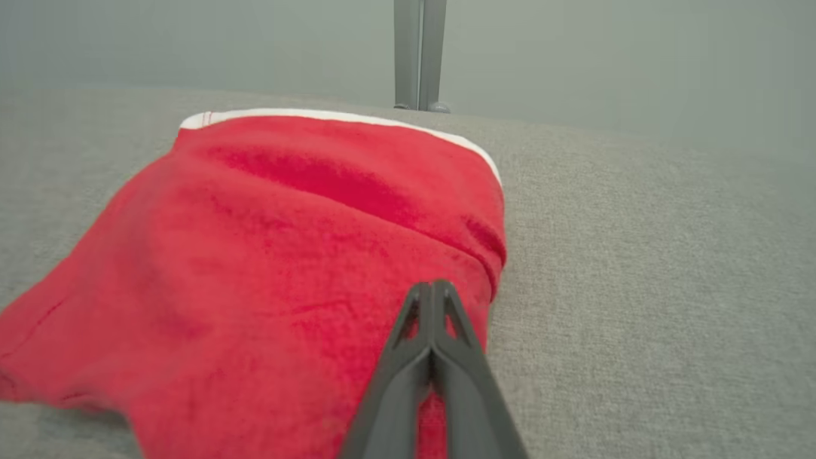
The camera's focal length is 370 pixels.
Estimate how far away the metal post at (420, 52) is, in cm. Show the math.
Actual span ≈ 7.3 cm
Edge pixels: (394, 52), (442, 52)
Span in pixels = 442 - 394 = 48 px
Distance from the camera = focal length * actual span / span in pixels = 370 * 7.3 / 48 = 56.3 cm
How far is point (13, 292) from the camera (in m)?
0.15
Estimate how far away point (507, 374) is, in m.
0.14
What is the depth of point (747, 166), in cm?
28.6
